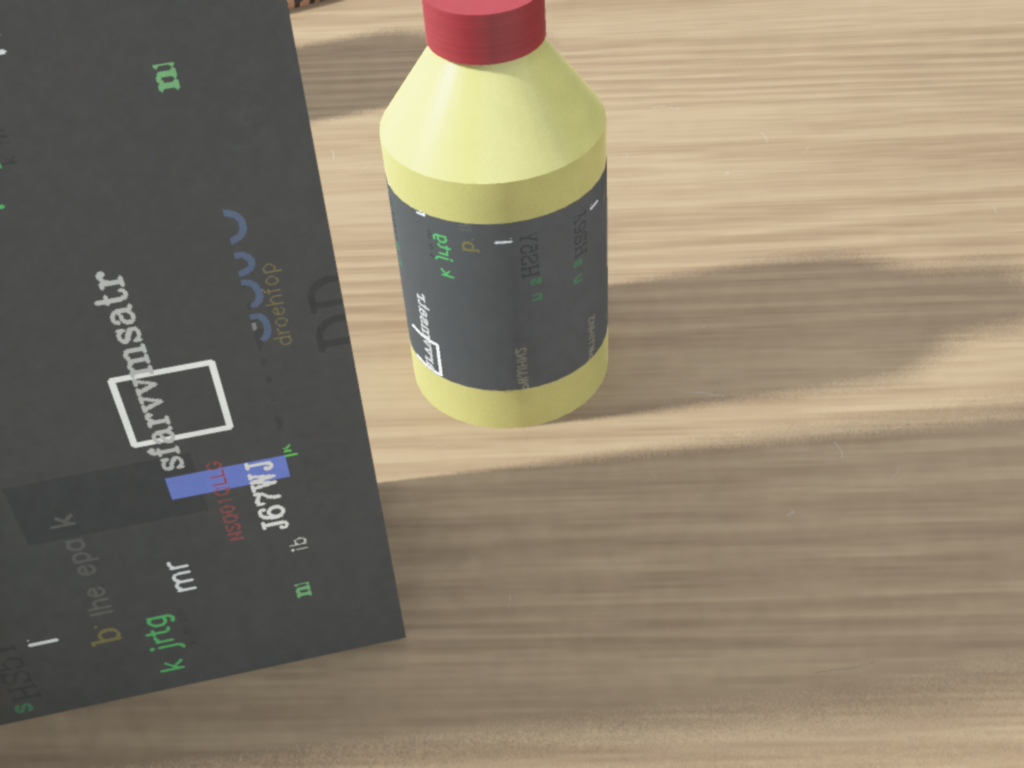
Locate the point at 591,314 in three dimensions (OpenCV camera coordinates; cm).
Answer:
(2.2, -1.9, 35.8)

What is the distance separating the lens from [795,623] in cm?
31.5

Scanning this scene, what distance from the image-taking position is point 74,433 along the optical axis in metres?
0.252

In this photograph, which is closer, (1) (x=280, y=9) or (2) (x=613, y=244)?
(1) (x=280, y=9)

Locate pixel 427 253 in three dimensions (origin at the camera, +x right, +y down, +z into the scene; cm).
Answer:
(-2.2, -3.4, 33.6)

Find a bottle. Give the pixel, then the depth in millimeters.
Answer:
[499, 216], 320 millimeters

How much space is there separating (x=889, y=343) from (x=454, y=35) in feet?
0.554

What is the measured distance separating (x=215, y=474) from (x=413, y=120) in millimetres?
107

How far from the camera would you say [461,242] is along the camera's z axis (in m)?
0.327

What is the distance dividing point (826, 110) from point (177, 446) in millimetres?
318

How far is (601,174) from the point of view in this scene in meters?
0.335

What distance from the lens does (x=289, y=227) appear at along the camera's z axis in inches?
9.11

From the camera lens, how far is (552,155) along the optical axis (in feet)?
1.037

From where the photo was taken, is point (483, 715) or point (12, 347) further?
point (483, 715)

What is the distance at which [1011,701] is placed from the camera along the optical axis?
0.296 metres

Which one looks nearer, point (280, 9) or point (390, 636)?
point (280, 9)

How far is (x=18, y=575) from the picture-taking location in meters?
0.274

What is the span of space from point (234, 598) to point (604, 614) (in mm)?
91
